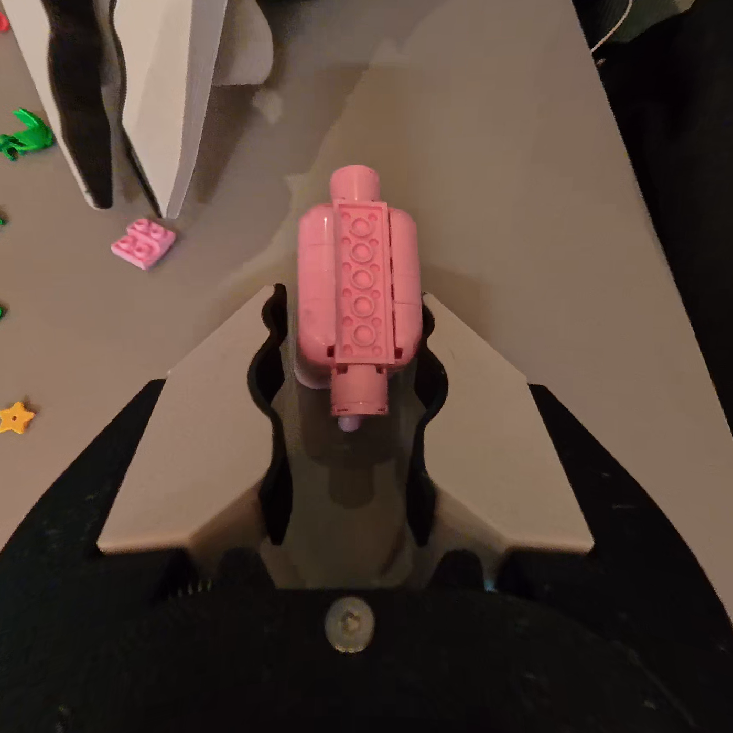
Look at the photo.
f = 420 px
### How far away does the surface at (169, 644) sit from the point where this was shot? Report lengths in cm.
5.0 cm

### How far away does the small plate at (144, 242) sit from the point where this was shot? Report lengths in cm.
14.9 cm

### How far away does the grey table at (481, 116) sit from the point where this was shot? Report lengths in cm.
19.3 cm

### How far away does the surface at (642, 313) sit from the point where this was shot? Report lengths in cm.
18.8 cm

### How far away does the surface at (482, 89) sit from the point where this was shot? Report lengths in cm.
19.6 cm

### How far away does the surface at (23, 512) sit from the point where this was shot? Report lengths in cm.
13.0 cm

